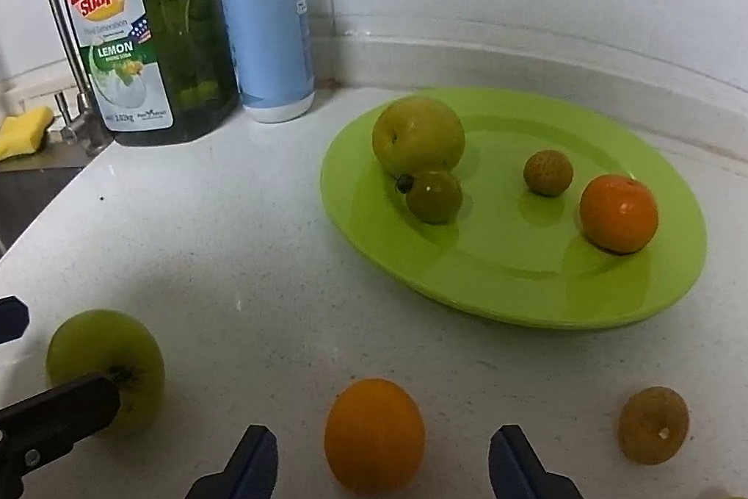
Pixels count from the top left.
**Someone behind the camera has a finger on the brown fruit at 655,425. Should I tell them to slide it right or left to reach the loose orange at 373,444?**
left

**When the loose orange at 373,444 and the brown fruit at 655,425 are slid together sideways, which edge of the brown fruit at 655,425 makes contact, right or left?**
left

